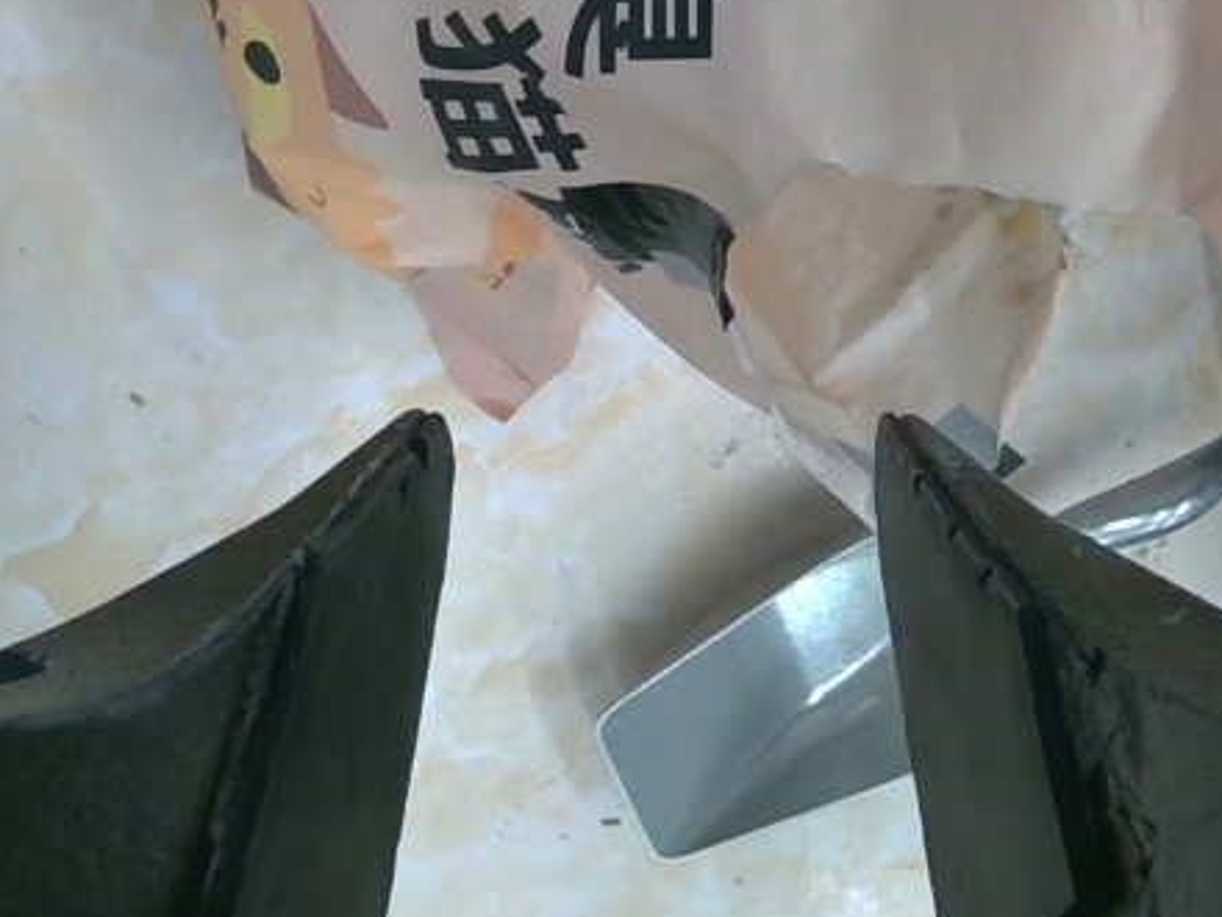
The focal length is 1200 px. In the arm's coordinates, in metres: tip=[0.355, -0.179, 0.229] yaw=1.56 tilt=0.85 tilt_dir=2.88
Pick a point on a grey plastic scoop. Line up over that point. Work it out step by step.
Grey plastic scoop: at (751, 734)
Spot straight below the gripper: (466, 324)
Error right in the picture ≈ 0.090 m
Error up in the picture ≈ -0.134 m
Picture right, in the arm's axes = (cos(yaw), sin(yaw)) = (cos(1.56), sin(1.56)) = (0.011, 1.000)
Picture up, in the arm's axes = (-sin(yaw), cos(yaw)) = (-1.000, 0.011)
Move = error right × picture right + error up × picture up = 0.090 × (0.011, 1.000) + (-0.134) × (-1.000, 0.011) = (0.135, 0.089) m
Goal = tip + move = (0.355, -0.179) + (0.135, 0.089) = (0.490, -0.090) m
Length of the move = √(0.135² + 0.089²) = 0.162 m
Lined up before moving (within 0.02 m)? 0.162 ≥ 0.02, so no
